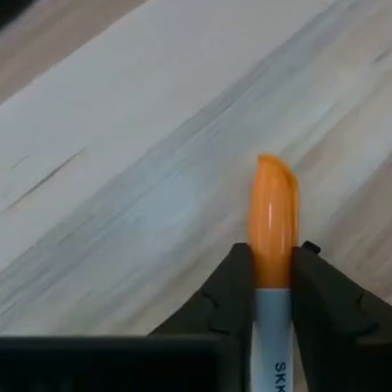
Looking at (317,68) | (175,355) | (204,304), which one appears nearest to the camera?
(175,355)

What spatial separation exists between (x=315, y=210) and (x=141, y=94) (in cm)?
6.5

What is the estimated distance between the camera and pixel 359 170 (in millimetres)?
111

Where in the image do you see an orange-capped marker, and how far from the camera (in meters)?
[274,224], 0.099 meters

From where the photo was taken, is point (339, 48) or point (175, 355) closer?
point (175, 355)

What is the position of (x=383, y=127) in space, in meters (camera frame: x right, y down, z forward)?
(0.061, -0.022, 0.113)

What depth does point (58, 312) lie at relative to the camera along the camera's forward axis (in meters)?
0.108

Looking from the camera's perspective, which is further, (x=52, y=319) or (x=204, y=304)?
(x=52, y=319)

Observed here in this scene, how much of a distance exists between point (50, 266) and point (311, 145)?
8.6 cm

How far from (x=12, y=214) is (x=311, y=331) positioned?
0.090 meters

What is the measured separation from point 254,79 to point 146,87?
0.035m

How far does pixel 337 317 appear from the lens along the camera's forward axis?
0.206 feet

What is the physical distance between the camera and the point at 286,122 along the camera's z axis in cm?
11.5

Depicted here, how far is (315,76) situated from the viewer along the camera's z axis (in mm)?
118

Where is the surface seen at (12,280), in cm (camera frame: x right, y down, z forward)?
(-5.1, 2.4, 11.0)

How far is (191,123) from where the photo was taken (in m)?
0.117

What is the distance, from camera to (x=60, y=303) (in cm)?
10.8

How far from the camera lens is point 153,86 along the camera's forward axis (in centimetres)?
12.0
